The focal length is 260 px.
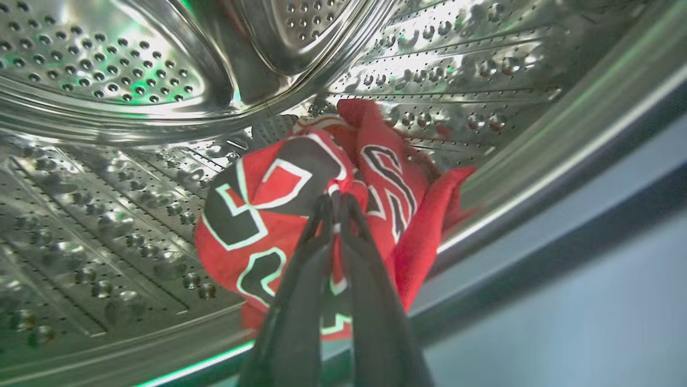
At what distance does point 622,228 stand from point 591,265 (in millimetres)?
18

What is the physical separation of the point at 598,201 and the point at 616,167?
0.050 feet

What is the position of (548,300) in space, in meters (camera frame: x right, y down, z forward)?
(0.085, 0.047, 0.105)

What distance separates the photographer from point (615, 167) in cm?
10.1

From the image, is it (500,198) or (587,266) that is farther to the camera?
(500,198)

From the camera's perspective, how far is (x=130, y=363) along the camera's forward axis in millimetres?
110

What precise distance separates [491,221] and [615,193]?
47 millimetres

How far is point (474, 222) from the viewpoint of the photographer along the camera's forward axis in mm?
130

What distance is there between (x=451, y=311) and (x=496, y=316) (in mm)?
19

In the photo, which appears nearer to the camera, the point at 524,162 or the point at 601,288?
the point at 601,288

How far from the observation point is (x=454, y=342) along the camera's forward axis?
11.4 centimetres

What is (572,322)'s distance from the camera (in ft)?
0.328

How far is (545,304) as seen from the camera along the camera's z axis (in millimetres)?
105

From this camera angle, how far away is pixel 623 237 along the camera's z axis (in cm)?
9.4

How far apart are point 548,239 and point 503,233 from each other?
0.018 metres

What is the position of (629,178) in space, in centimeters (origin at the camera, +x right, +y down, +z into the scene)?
(11.2, -0.3, 9.7)

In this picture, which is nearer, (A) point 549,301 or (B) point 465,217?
(A) point 549,301

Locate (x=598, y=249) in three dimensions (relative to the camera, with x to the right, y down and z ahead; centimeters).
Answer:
(10.1, 2.5, 9.9)

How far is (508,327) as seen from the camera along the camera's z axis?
0.352 feet

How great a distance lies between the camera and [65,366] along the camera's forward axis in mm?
97

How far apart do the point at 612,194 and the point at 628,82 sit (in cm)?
4.8
